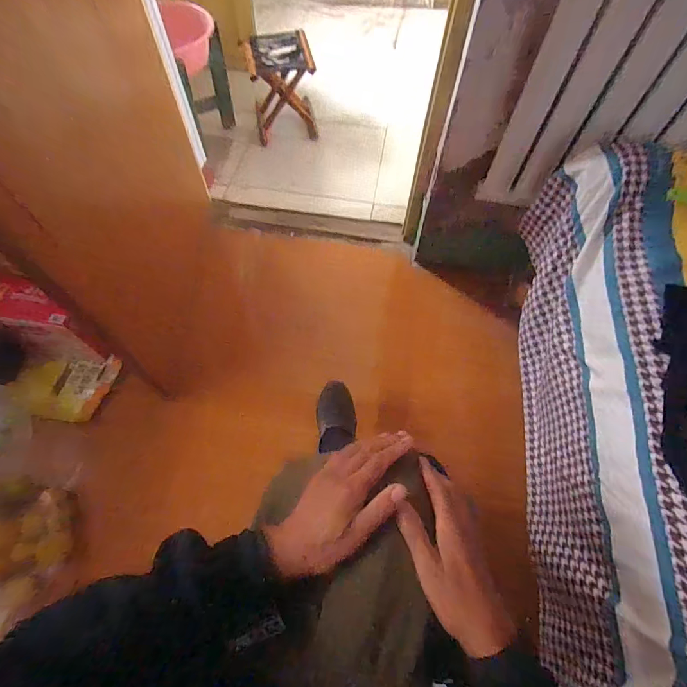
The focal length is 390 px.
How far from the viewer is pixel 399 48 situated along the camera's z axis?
1.93 m

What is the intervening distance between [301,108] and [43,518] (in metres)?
1.65

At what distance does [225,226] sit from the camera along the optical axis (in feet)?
4.47

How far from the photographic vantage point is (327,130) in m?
1.70

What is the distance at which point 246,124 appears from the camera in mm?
1623

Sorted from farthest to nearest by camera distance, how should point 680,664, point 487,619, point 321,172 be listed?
point 321,172 → point 680,664 → point 487,619

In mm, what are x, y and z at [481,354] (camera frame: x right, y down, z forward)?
(424, 33, 1191)

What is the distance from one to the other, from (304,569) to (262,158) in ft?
5.33

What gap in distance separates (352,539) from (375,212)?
1339 mm

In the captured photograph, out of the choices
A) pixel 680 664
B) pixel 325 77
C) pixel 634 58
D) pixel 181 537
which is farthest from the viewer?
pixel 325 77

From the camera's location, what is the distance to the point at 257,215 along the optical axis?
1430mm

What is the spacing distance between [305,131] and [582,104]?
1.15 metres

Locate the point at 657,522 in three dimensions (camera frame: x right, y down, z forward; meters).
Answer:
(0.459, 0.261, 0.565)

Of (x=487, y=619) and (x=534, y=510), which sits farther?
(x=534, y=510)

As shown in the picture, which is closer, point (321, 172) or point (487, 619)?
point (487, 619)

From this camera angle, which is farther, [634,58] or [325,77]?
[325,77]

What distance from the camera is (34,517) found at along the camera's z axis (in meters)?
0.86

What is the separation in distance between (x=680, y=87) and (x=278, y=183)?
125.1 centimetres

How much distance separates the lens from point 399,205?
4.937 feet

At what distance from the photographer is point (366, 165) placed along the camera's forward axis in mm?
1621

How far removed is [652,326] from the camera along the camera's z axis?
2.207 feet

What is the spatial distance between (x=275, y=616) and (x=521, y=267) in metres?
1.03

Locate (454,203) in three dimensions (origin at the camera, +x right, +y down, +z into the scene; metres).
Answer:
(0.320, -0.404, 1.119)
